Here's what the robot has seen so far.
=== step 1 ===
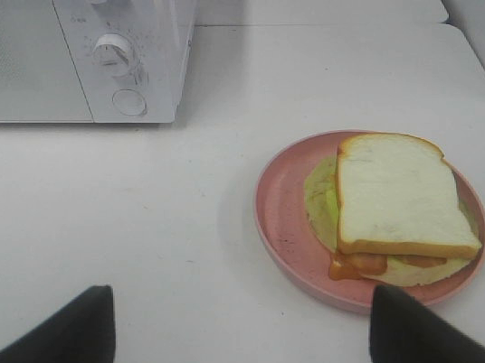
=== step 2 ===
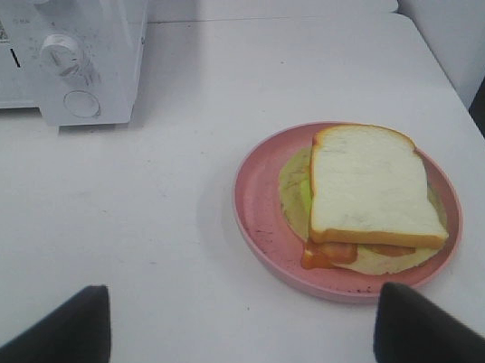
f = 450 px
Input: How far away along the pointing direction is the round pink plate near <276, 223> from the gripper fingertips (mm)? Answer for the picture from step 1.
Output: 298 millimetres.
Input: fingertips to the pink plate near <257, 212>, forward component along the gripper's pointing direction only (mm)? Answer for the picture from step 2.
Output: 305 millimetres.
